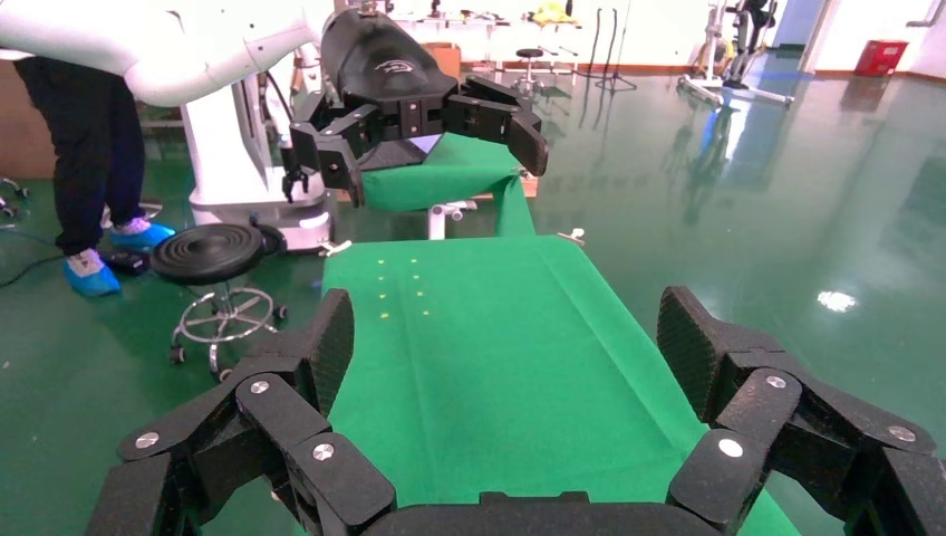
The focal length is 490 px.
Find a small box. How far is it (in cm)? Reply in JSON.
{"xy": [881, 55], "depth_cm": 481.6}
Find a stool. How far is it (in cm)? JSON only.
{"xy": [211, 251], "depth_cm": 133.0}
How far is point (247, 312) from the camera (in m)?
1.60
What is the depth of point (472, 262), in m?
1.02
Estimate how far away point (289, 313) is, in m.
1.66
